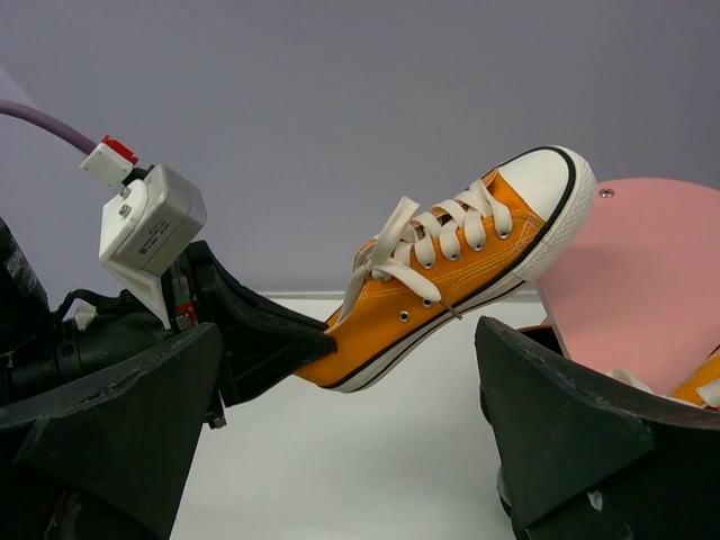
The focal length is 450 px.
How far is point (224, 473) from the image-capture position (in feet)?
2.338

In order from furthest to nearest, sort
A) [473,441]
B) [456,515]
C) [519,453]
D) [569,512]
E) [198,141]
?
[198,141]
[473,441]
[456,515]
[519,453]
[569,512]

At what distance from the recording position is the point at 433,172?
0.663 metres

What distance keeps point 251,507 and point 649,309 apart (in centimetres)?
60.2

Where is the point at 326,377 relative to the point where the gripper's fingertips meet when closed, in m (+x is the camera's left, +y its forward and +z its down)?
(0.022, 0.187, 0.059)

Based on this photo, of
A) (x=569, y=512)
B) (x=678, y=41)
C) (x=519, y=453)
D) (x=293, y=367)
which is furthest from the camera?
(x=678, y=41)

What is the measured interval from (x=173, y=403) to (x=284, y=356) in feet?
0.645

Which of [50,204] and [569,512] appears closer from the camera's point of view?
[569,512]

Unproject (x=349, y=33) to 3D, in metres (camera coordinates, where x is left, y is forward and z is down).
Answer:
(0.016, 0.536, -0.292)

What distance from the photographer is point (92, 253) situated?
827 millimetres

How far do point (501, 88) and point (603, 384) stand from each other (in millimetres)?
531

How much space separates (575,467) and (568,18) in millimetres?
525

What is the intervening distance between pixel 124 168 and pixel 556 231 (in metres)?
0.247

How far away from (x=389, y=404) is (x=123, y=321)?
53.2cm

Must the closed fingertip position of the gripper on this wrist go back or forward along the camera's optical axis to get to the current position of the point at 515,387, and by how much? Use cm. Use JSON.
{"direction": "back", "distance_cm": 3.9}

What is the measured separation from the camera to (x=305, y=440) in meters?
0.712

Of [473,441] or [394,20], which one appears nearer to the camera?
[394,20]

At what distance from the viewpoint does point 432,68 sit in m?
0.544

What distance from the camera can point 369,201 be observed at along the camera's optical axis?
74.0 centimetres

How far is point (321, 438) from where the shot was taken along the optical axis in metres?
0.707

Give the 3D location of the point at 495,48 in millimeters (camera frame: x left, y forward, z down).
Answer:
(-154, 508, -259)

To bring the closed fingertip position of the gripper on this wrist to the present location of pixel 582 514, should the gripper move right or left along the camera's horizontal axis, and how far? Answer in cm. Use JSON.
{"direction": "right", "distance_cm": 4.4}

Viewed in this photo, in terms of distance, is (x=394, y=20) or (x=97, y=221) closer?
(x=394, y=20)

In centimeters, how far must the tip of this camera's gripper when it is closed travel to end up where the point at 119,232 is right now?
11.9

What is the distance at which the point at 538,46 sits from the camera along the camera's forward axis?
49.4cm

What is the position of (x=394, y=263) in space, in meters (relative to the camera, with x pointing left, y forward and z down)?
(-0.021, 0.289, -0.006)

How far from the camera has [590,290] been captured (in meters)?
0.335
